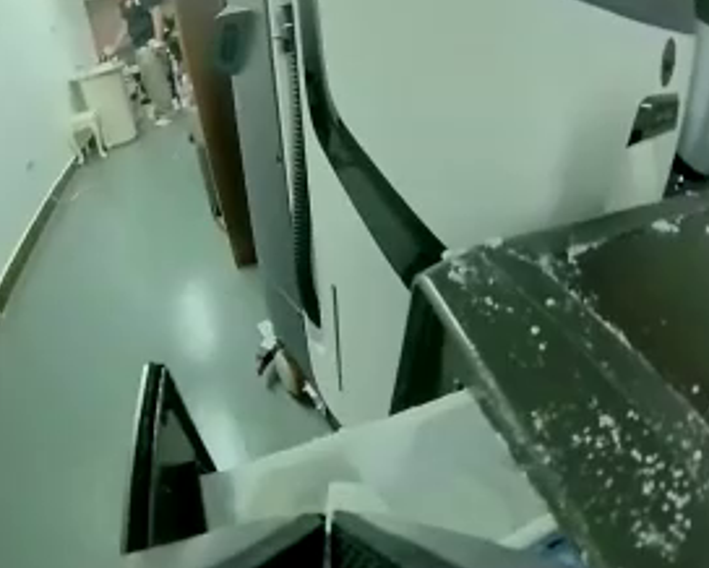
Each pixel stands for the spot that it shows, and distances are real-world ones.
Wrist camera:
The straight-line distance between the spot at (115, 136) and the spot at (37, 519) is 3749 mm.
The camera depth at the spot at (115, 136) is 3478 mm.
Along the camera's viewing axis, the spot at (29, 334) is 1425 mm out.
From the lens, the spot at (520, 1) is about 266 mm away.
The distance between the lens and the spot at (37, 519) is 806 mm.
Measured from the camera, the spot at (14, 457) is 962 mm away.
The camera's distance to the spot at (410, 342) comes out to 192 mm.
